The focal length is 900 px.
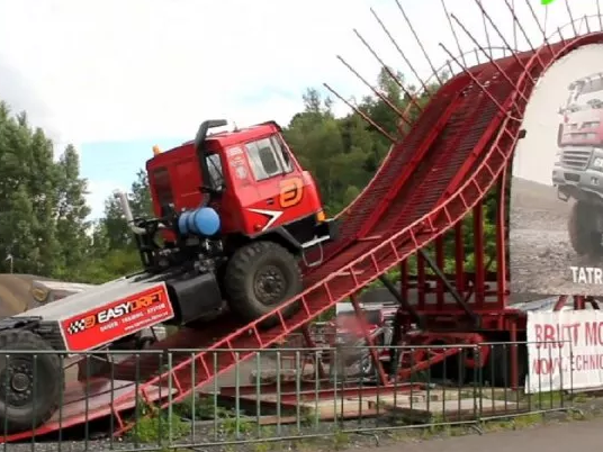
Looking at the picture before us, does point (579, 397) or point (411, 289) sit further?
point (411, 289)

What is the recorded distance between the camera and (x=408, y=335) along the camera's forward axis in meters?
19.2

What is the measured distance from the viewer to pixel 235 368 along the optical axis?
11.9 metres

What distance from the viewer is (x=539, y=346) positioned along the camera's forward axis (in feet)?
49.5

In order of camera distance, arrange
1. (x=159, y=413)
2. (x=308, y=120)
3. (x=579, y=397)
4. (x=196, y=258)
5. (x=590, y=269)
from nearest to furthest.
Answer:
(x=159, y=413)
(x=196, y=258)
(x=579, y=397)
(x=590, y=269)
(x=308, y=120)

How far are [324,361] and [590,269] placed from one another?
8.52m

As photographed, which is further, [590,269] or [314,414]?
[590,269]

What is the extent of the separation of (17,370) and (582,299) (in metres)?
13.7

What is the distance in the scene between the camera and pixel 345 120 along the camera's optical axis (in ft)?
245

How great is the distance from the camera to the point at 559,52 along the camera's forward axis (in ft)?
62.1

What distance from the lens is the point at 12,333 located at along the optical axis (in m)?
10.6

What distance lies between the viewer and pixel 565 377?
52.0 ft

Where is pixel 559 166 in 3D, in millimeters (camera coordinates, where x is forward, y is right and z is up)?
(18882, 5226, 1201)

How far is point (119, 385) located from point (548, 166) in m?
10.9

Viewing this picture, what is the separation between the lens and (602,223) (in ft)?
64.4

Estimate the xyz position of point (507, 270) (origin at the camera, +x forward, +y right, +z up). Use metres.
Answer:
(18.32, 4.07, -0.88)

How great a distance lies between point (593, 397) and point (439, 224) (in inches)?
162

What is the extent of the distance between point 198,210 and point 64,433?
3943 millimetres

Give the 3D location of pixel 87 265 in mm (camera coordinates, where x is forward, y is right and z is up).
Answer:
(50829, -12263, -2291)

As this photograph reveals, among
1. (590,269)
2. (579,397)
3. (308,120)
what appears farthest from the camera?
(308,120)

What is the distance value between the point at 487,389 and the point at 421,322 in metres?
5.51

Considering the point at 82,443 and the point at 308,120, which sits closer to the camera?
the point at 82,443

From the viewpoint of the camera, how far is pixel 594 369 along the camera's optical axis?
54.7 ft
